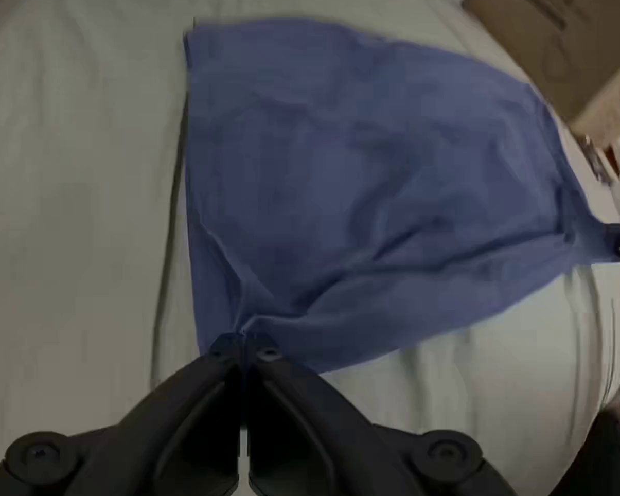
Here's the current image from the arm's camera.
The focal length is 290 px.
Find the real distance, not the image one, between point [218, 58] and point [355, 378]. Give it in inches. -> 11.7in.
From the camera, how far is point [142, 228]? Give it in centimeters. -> 16.5cm.
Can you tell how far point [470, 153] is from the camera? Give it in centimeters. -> 29.7cm.
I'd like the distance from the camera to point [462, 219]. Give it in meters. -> 0.255m.
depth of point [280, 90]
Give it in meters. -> 0.236m.
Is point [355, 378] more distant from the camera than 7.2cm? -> Yes.
